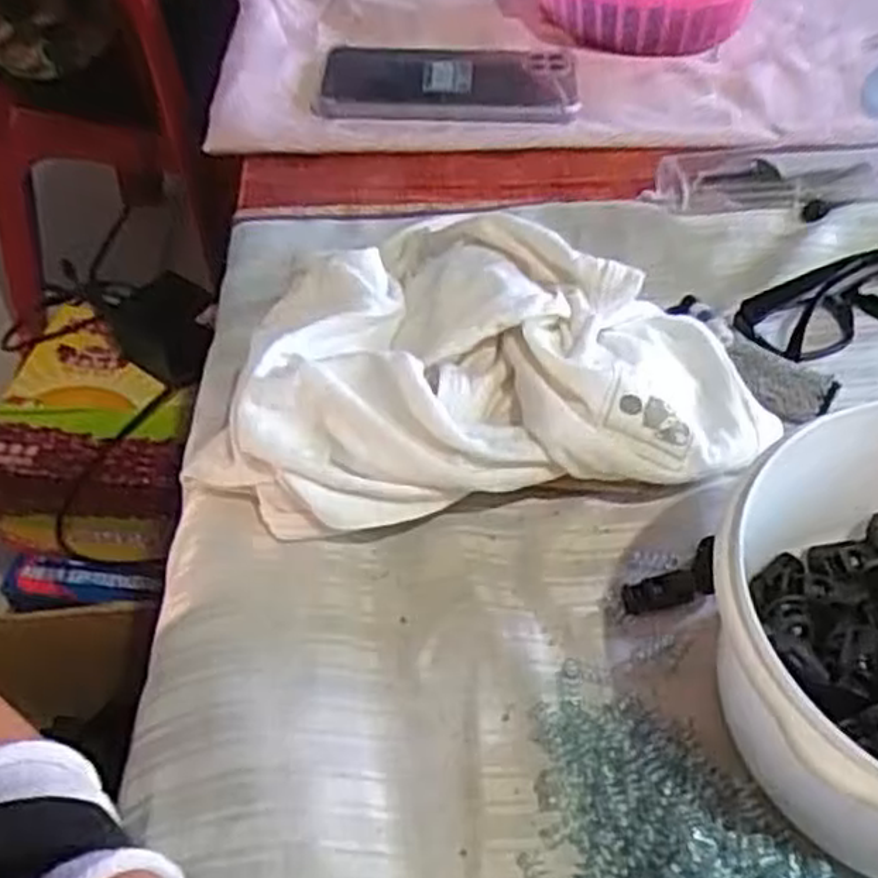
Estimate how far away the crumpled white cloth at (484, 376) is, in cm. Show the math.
Endpoints: (187, 473), (751, 391)
Real size ≈ 24.9 cm
Apparent size = √((751 − 187)² + (473 − 391)²) = 570 px
Focal length ≈ 960 px
Distance from the camera = focal length × real size ÷ apparent size = 960 × 24.9 ÷ 570 = 41.9 cm
